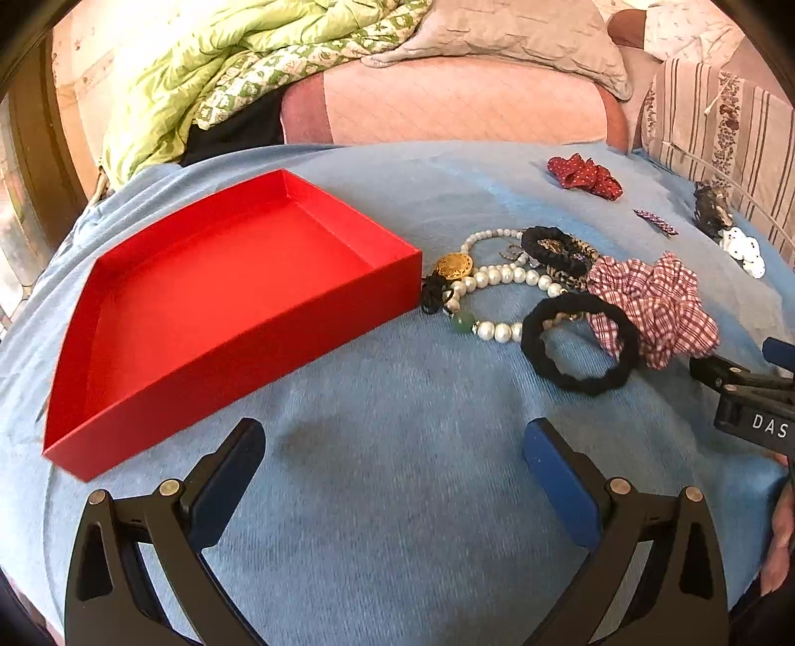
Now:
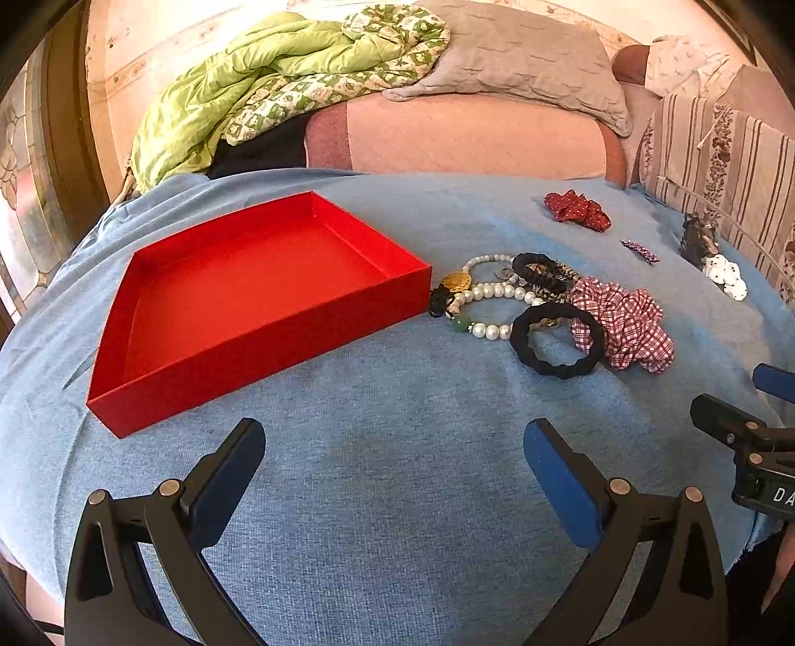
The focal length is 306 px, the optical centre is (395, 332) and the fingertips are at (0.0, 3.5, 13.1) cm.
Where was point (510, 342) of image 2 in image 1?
[522, 350]
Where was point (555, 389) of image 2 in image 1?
[582, 409]
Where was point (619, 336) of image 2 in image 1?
[651, 332]
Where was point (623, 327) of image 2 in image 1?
[654, 320]
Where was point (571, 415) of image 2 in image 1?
[594, 430]
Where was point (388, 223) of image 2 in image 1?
[369, 200]
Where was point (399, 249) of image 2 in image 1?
[382, 231]
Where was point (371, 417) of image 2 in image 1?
[358, 443]
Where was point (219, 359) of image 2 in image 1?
[188, 380]
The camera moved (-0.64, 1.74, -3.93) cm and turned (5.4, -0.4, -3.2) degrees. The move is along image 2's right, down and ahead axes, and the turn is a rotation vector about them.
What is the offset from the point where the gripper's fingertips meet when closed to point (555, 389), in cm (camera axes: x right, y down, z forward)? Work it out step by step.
Same point in image 1: (582, 409)
Lens distortion: too large to triangulate
Estimated depth ~ 15.5 cm
Right of the camera ~ 9.1 cm
Down from the camera ~ 3.3 cm
From the fingertips = (right, down, depth) - fingertips = (9.1, 3.3, 15.5) - (0.0, 3.5, 13.1) = (9.1, -0.2, 2.4) cm
Is that point where the fingertips would close? no
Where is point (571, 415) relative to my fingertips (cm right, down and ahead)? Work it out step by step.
Same point in image 1: (594, 430)
Lens distortion: too large to triangulate
Estimated depth ~ 14.0 cm
Right of the camera ~ 9.4 cm
Down from the camera ~ 4.5 cm
From the fingertips = (right, down, depth) - fingertips = (9.4, 4.5, 14.0) - (0.0, 3.5, 13.1) = (9.4, 1.0, 0.9) cm
Is that point where the fingertips would close? no
